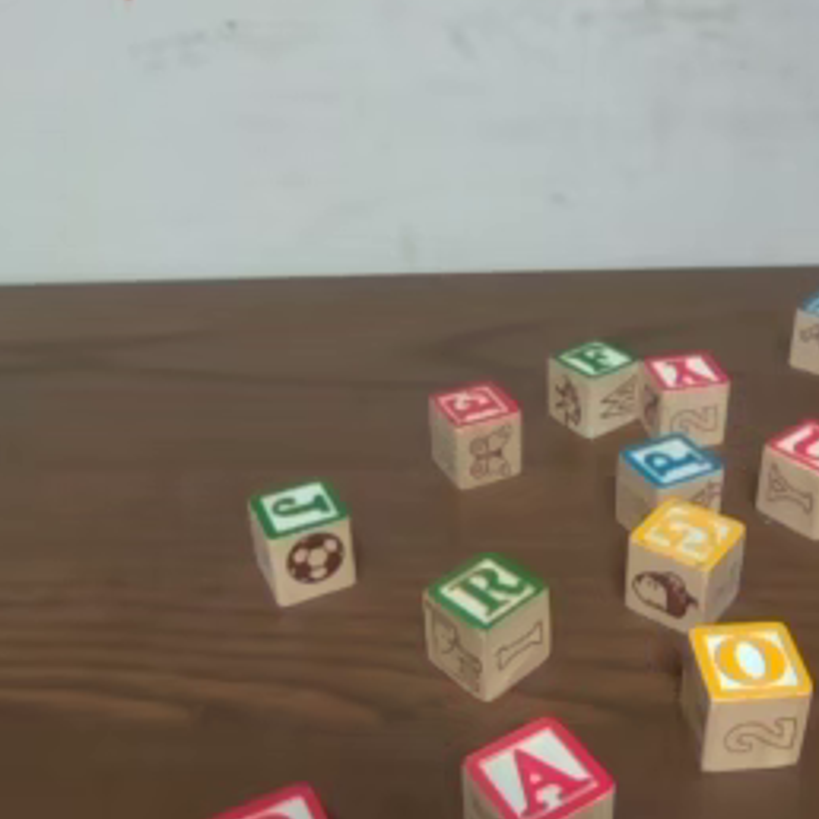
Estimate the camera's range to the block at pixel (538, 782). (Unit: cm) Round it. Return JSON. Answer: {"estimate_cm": 26}
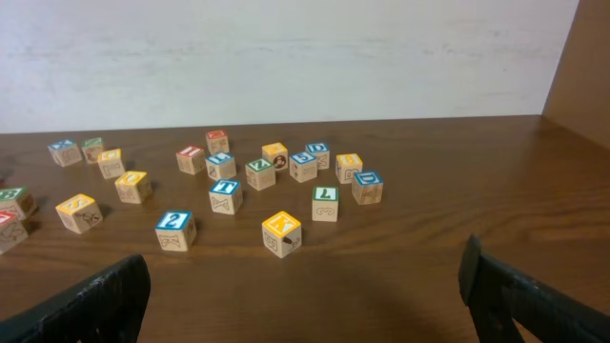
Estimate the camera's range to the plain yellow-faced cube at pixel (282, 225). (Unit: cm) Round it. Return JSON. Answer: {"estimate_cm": 32}
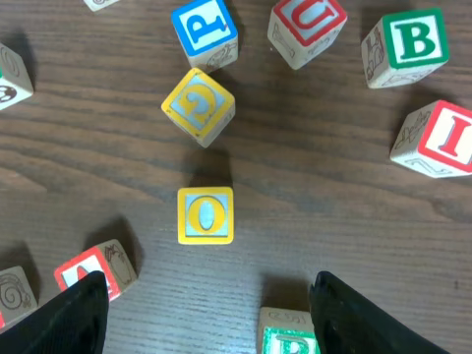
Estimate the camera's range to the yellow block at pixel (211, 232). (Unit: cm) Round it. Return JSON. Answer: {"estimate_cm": 17}
